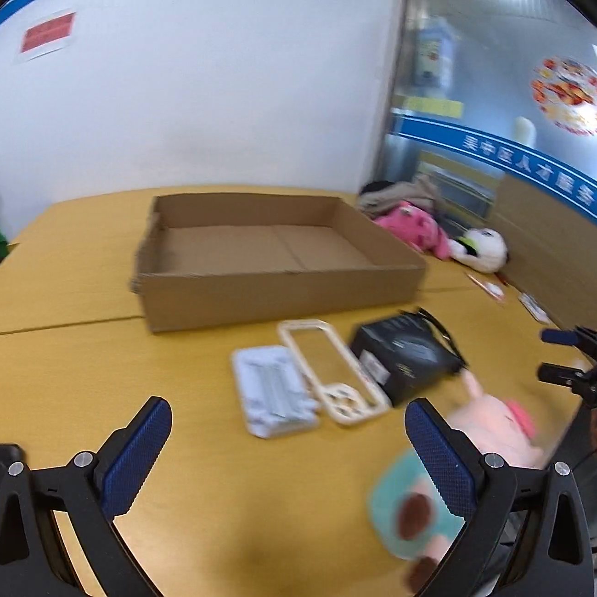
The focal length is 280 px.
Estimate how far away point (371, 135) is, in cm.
103.9
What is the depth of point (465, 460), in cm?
6.2
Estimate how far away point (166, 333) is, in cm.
33.4
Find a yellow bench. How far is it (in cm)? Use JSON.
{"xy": [62, 367], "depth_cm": 25.1}
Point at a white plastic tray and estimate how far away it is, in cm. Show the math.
Position in the image: (272, 391)
Edges: (239, 398), (305, 381)
Size in pixels = sqrt((305 - 239)^2 + (398 - 381)^2) = 68 px
Real size: about 6.8 cm
Depth = focal length * real size / size in pixels = 280 * 6.8 / 68 = 28.0 cm
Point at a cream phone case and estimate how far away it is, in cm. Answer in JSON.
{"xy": [332, 372], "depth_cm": 32.4}
